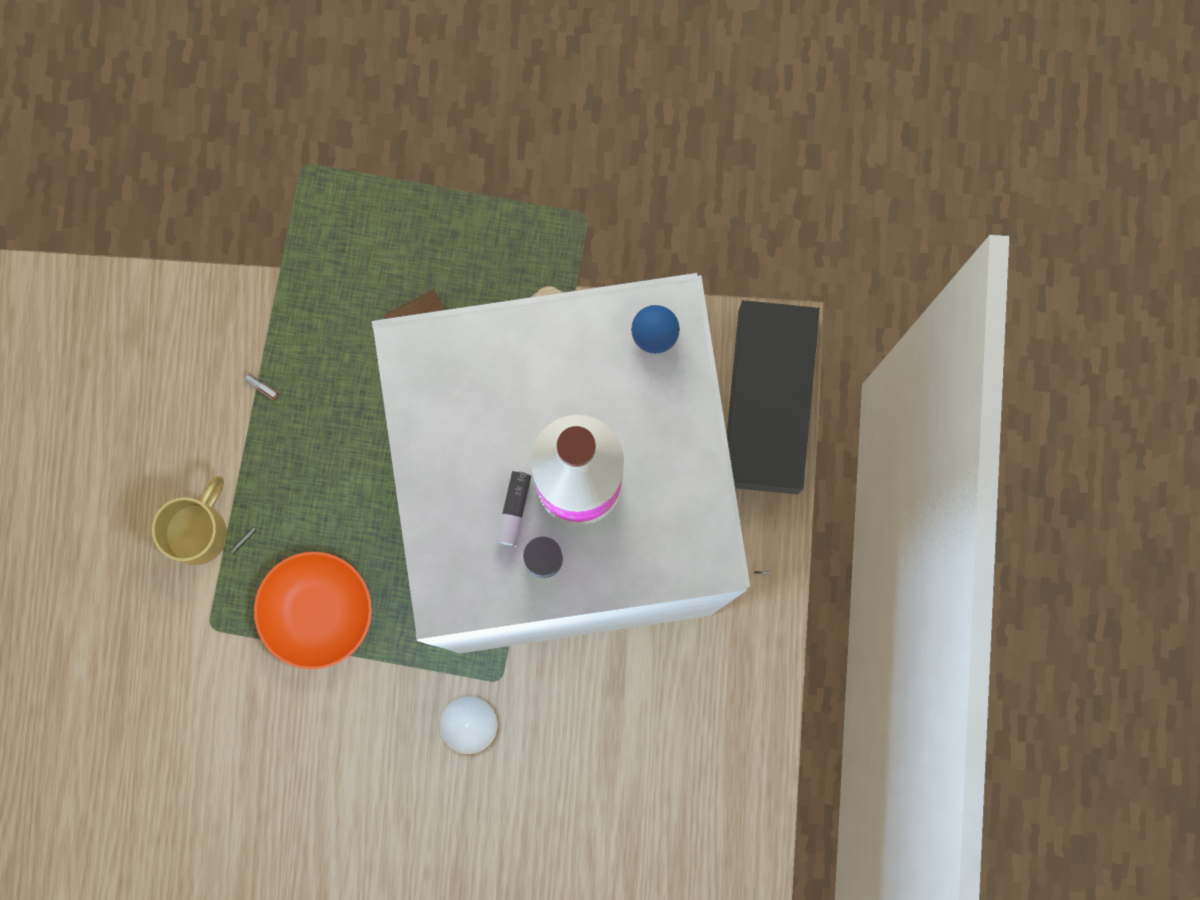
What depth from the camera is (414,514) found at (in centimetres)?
197.1

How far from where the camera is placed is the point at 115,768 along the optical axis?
8.425ft

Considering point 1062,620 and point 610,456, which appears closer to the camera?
point 610,456

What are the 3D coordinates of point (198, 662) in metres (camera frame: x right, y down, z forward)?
(-0.471, 0.249, 2.582)

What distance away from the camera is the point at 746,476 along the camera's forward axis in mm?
2536

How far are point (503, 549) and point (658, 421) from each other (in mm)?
181

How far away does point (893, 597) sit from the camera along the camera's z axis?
281.9cm

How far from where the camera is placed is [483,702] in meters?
2.532

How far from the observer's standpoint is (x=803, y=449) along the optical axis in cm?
253.9

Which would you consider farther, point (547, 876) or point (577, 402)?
point (547, 876)

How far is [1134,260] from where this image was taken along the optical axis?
11.030 feet

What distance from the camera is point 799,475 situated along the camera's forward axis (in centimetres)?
253.6

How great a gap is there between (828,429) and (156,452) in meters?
1.133

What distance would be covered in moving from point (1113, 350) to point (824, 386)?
0.444 meters

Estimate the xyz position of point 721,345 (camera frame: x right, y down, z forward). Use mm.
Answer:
(145, -125, 2625)

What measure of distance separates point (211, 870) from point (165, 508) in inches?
16.72
